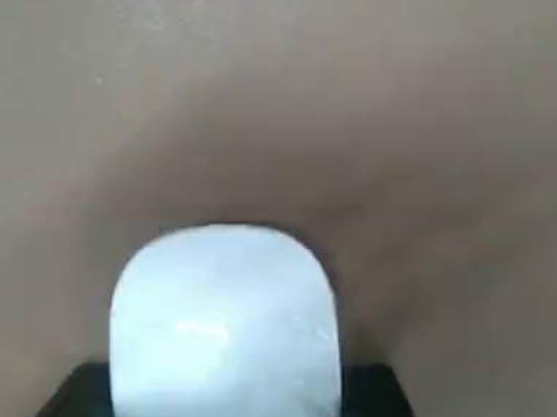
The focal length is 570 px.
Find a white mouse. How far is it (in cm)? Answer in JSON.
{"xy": [225, 341], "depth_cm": 13.0}
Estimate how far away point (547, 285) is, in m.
0.150
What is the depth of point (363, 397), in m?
0.126
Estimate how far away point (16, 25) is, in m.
0.142
